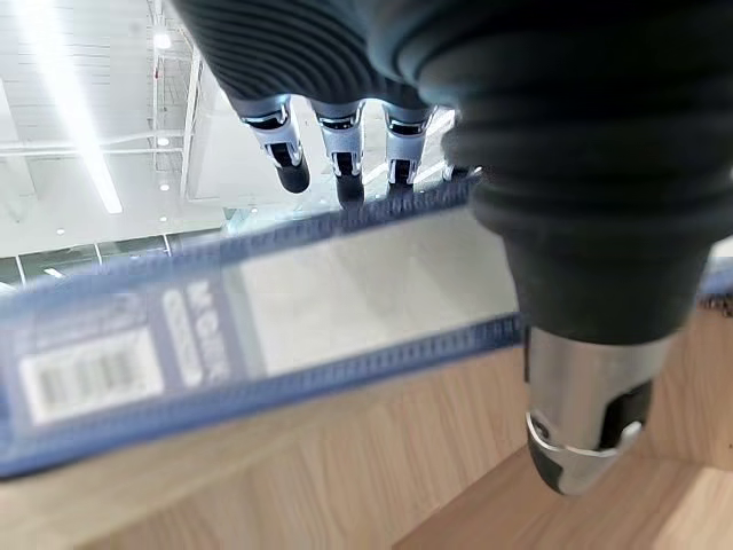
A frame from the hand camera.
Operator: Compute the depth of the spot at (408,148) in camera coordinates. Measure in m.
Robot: 0.149 meters.
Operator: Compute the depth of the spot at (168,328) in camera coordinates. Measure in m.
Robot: 0.108 meters.
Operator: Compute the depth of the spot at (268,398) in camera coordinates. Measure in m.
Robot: 0.109 meters.
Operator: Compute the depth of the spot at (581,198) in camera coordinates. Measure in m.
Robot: 0.054 meters.
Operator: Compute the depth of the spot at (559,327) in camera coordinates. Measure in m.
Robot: 0.067 meters.
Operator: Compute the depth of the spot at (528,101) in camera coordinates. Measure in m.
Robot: 0.052 meters.
